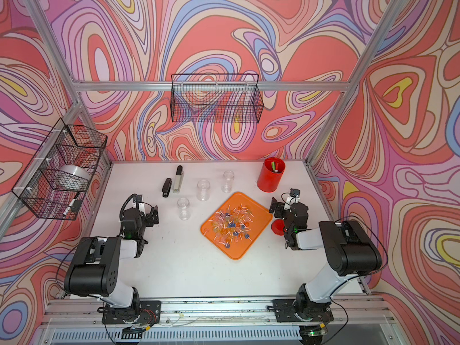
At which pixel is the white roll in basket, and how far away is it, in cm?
(68, 176), 71.1 cm
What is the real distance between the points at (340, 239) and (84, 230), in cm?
102.4
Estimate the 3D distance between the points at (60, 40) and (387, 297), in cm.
151.8
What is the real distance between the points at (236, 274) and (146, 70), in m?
0.918
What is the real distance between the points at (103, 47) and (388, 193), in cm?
118.2
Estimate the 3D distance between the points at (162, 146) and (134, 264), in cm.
63.0
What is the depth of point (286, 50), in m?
0.834
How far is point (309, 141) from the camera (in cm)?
117.7
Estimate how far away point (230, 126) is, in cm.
110.3
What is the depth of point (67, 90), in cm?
89.5
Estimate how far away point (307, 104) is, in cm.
101.1
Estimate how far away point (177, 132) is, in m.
1.121
